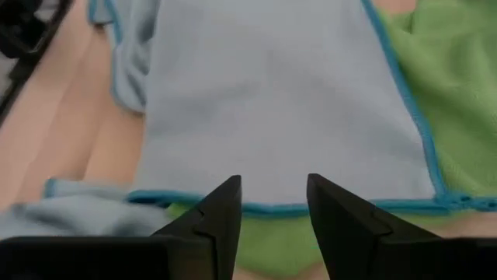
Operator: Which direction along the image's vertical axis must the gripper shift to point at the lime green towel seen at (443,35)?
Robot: Up
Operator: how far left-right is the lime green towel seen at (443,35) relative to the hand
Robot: Right: 16.0cm
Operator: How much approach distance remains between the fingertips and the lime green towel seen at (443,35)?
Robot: Around 14.3cm
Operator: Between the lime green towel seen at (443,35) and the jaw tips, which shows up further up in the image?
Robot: The lime green towel seen at (443,35)
